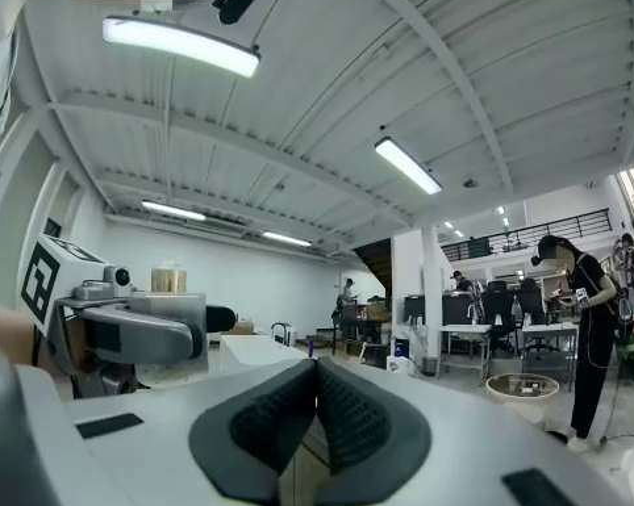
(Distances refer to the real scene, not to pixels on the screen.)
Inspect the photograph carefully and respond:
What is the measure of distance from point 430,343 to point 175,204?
578.5cm

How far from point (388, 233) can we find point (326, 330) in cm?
368.4

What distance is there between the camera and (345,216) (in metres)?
4.203

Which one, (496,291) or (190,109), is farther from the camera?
(496,291)

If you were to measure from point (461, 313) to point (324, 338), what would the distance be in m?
3.771

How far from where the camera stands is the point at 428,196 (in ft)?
10.638

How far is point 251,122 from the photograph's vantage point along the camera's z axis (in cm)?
200.4

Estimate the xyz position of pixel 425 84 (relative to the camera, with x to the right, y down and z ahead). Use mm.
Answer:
(1011, -1578, 1396)

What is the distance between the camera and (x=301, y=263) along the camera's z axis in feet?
20.030

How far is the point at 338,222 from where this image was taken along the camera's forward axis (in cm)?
457.6

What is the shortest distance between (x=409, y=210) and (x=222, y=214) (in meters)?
4.098

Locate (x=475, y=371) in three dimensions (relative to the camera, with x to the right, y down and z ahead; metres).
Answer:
(2.786, 2.066, 2.615)

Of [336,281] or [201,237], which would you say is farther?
[336,281]

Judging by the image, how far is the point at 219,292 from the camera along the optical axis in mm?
4765

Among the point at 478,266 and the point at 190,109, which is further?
the point at 478,266

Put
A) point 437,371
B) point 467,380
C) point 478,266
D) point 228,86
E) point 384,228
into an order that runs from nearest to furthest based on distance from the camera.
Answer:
1. point 228,86
2. point 467,380
3. point 437,371
4. point 384,228
5. point 478,266

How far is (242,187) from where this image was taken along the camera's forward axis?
128.62 inches

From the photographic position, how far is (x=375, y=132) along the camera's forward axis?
206.0cm

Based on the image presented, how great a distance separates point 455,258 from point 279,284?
312.25 inches

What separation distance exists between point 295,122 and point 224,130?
2.805 feet

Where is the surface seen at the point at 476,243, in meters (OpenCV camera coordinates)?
(7.147, -0.440, 7.503)

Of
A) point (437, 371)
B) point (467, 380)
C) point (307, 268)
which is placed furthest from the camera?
point (307, 268)

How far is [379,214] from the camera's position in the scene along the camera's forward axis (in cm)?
412.0
